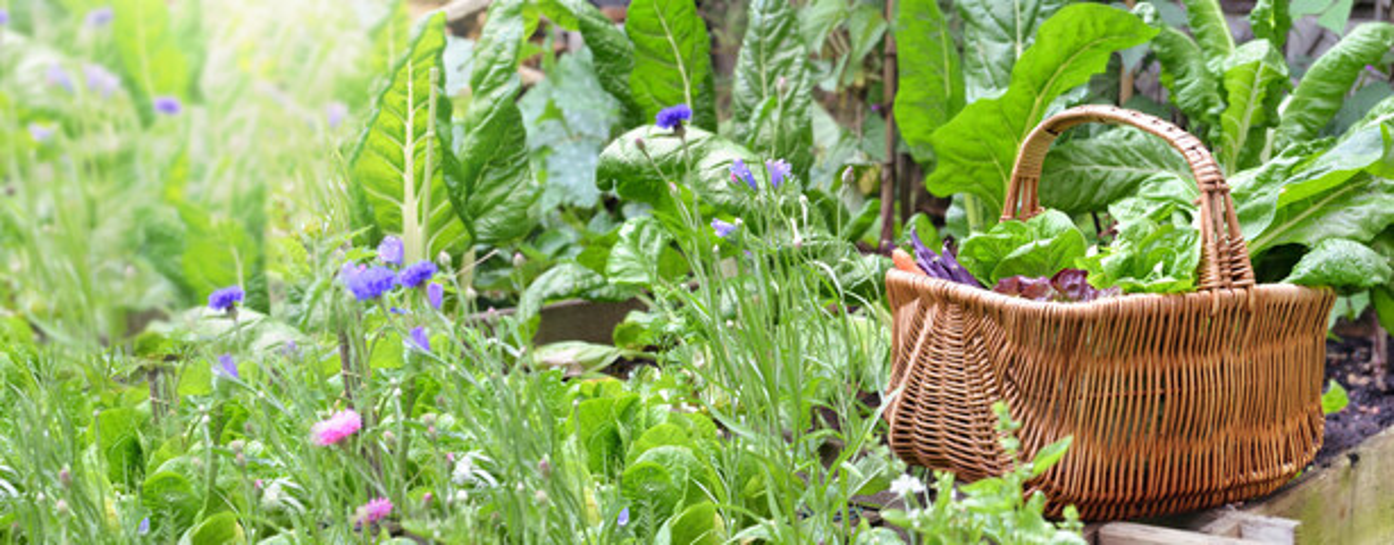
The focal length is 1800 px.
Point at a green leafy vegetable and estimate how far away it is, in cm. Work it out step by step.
Position in the image: (1022, 248)
Edge pixels: (959, 262), (1084, 237)
Apparent size = √((1084 − 959)² + (262 − 237)²) = 127 px
Physical size ≈ 12.3 cm
Depth = focal length × physical size ÷ apparent size = 1800 × 12.3 ÷ 127 = 174.3 cm
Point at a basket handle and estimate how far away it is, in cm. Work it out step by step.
Position in the image: (1195, 153)
Edge pixels: (1027, 137), (1247, 246)
Apparent size = √((1247 − 1027)² + (246 − 137)²) = 246 px
Physical size ≈ 21.2 cm
Depth = focal length × physical size ÷ apparent size = 1800 × 21.2 ÷ 246 = 155.1 cm
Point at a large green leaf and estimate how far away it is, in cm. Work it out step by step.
Position in the image: (409, 155)
Edge pixels: (407, 260), (427, 19)
Apparent size = √((427 − 407)² + (260 − 19)²) = 242 px
Physical size ≈ 28.0 cm
Depth = focal length × physical size ÷ apparent size = 1800 × 28.0 ÷ 242 = 208.3 cm
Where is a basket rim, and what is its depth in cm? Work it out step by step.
Position in the image: (1086, 305)
Edge pixels: (886, 282), (1322, 296)
Apparent size = √((1322 − 886)² + (296 − 282)²) = 436 px
Physical size ≈ 39.7 cm
Depth = focal length × physical size ÷ apparent size = 1800 × 39.7 ÷ 436 = 163.9 cm
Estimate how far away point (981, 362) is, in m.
1.608
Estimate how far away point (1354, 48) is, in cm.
205.5
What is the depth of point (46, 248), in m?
0.922
